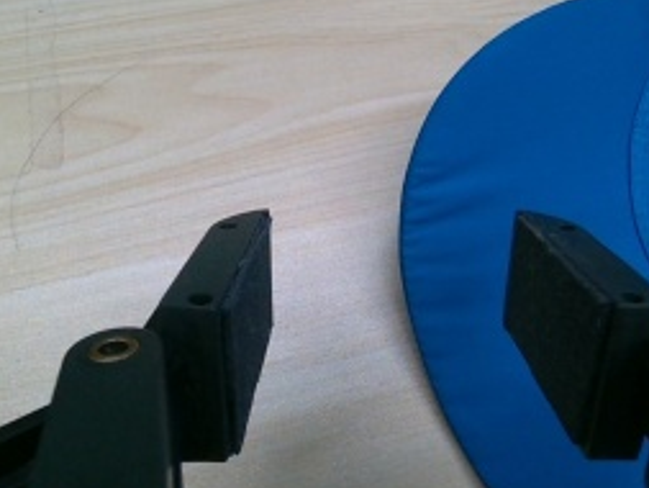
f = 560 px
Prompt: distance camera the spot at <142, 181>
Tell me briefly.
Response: The spot at <142, 181> appears at a camera distance of 16.9 centimetres.

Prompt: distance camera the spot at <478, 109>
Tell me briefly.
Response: The spot at <478, 109> appears at a camera distance of 14.1 centimetres.

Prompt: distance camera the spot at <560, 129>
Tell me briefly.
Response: The spot at <560, 129> appears at a camera distance of 14.8 centimetres.

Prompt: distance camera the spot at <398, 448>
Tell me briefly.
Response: The spot at <398, 448> appears at a camera distance of 12.9 centimetres.

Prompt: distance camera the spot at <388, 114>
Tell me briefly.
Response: The spot at <388, 114> appears at a camera distance of 18.4 centimetres.

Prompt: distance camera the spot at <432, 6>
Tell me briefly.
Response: The spot at <432, 6> appears at a camera distance of 21.3 centimetres.

